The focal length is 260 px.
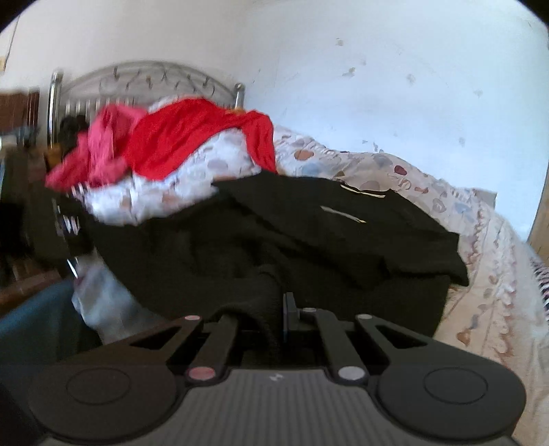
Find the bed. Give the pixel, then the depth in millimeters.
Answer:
(487,247), 434 millimeters

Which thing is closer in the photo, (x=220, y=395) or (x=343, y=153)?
(x=220, y=395)

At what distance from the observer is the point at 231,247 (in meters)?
0.34

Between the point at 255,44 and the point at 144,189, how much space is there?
1898mm

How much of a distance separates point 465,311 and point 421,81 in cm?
149.4

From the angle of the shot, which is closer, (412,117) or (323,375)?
(323,375)

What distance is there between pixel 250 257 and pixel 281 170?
47.1cm

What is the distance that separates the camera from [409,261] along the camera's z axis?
0.35 meters

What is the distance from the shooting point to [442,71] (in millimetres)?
1022

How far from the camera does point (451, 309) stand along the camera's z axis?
0.843 ft

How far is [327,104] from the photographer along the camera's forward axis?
1.55 m

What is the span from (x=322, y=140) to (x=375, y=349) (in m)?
1.77

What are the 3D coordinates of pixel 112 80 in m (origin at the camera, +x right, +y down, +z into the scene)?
(-0.988, -0.953, 1.060)

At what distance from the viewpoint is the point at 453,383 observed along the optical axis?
0.04 m

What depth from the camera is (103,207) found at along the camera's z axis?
1.662ft

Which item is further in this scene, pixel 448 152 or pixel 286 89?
pixel 286 89

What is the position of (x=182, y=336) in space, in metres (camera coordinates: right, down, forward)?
(-0.030, 0.031, 0.073)

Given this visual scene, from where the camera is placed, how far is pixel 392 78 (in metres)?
1.23

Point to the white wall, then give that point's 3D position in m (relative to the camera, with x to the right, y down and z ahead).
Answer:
[395, 69], at (0.729, -1.054, 1.194)
